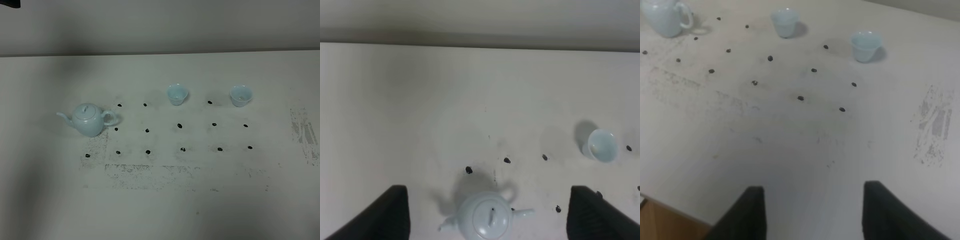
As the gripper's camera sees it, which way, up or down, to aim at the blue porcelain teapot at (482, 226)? Down
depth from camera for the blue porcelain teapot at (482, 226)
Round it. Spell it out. Thirty-seven centimetres
